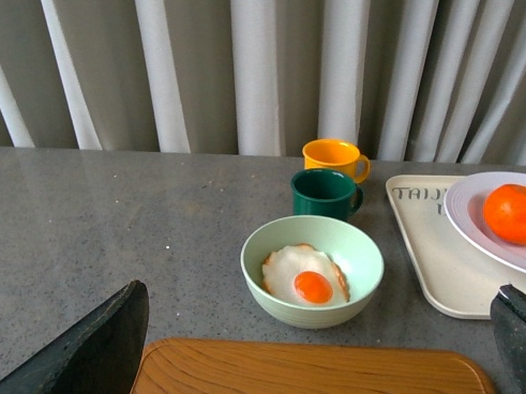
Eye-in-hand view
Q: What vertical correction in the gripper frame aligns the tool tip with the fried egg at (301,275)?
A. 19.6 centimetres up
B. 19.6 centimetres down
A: B
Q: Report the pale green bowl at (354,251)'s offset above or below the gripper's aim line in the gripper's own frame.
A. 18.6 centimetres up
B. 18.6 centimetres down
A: B
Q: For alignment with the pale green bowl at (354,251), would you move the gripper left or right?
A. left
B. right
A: B
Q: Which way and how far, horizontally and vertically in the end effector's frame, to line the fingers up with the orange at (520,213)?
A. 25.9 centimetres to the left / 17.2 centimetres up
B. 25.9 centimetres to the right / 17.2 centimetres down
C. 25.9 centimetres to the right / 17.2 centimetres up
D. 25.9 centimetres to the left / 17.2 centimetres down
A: B
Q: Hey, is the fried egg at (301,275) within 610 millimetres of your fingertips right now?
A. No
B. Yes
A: B
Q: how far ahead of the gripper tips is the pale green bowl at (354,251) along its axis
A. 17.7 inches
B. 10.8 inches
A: B
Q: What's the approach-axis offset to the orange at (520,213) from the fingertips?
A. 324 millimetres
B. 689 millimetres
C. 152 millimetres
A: A
